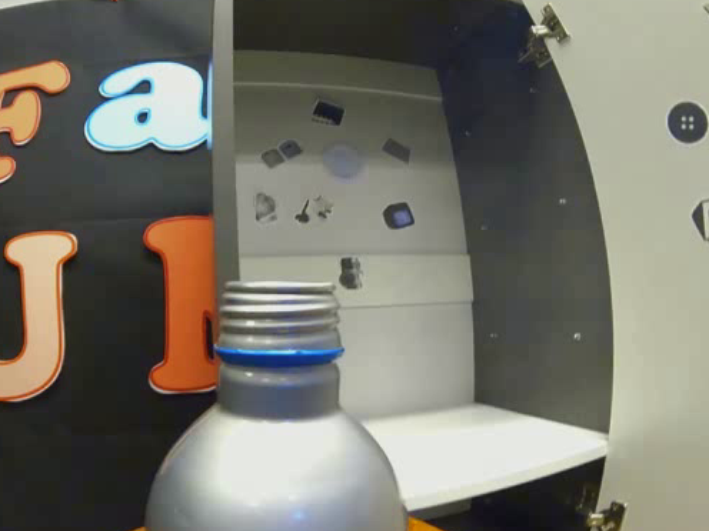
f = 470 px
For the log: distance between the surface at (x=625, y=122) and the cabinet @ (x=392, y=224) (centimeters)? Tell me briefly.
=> The direct distance between the surface at (x=625, y=122) and the cabinet @ (x=392, y=224) works out to 36 centimeters.
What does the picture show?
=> A silver bottle with a threaded neck and a blue ring stands in front of an open cabinet with small stickers inside, beside a dark surface with large colourful letters.
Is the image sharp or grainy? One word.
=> Grainy
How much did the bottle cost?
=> The photo doesn't show what the bottle cost, so I can't tell.
